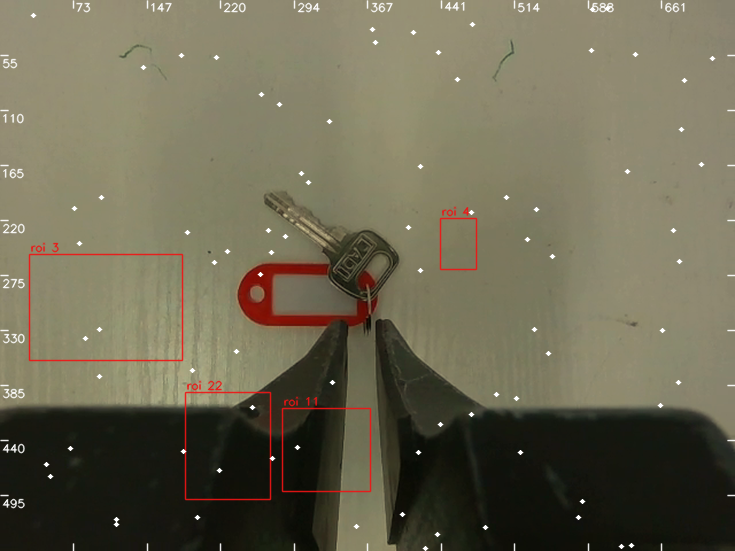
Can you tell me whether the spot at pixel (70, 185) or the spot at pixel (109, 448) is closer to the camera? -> It's the spot at pixel (109, 448).
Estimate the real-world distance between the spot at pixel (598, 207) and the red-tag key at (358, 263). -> Estimated: 9.5cm.
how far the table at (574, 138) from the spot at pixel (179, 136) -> About 14.6cm, straight-line.
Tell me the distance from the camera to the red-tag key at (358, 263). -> 15.9cm.
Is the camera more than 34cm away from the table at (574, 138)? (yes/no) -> no
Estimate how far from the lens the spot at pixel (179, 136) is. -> Close to 15.8cm.
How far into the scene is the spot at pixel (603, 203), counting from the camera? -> Its depth is about 17.0cm.
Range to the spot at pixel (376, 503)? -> 15.9cm from the camera.
